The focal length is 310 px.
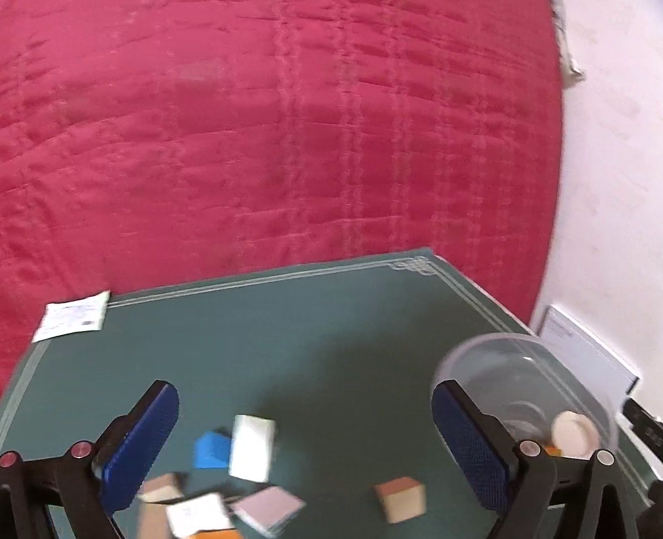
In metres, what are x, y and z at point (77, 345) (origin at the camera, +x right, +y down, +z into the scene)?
(-0.378, 0.107, 0.342)

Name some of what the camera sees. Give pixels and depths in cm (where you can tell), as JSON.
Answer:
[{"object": "green table", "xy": [306, 341], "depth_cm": 37.6}, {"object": "red quilted bed", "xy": [230, 114], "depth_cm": 42.6}, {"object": "clear plastic bowl", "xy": [528, 392]}, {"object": "white box", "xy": [253, 447], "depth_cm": 21.5}, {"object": "paper slip", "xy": [73, 321], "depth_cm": 38.0}, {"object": "tan block", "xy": [400, 499], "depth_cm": 18.2}]

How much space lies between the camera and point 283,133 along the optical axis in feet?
1.523

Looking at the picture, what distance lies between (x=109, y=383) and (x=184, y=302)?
187 mm

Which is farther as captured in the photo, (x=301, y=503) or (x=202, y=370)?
(x=202, y=370)

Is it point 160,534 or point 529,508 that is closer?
point 529,508

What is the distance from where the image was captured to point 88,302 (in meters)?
0.426

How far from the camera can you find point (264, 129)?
45.2 centimetres

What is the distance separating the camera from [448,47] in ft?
1.537

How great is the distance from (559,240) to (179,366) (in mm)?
1011

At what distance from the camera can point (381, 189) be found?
1.820 ft

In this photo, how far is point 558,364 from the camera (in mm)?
300

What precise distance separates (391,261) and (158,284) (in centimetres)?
42.6

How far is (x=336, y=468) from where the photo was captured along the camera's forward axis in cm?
22.5

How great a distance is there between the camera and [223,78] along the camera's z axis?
1.305 ft

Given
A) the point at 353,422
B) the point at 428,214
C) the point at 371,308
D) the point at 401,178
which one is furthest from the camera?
the point at 428,214

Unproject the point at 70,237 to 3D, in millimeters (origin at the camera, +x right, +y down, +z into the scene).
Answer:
(-452, -67, 403)

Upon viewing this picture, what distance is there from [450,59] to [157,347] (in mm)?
710
